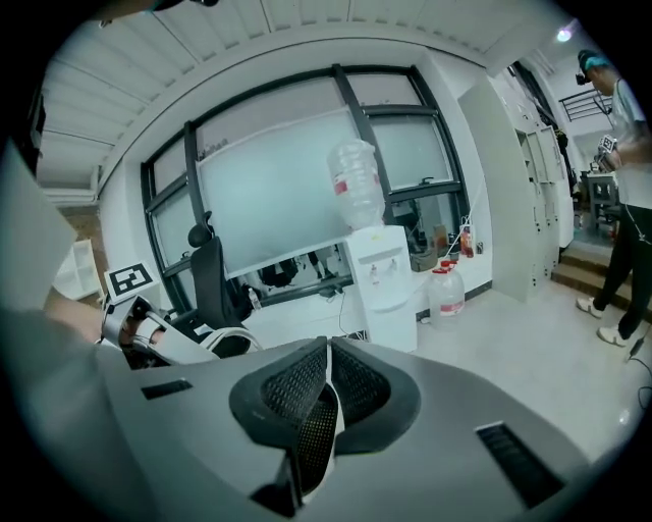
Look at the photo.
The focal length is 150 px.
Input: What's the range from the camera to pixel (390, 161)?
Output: I'd estimate 1.22 meters.
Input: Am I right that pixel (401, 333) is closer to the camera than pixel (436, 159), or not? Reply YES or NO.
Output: YES
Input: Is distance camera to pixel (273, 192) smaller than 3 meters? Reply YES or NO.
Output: YES
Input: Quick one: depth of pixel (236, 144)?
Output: That's 1.15 meters.
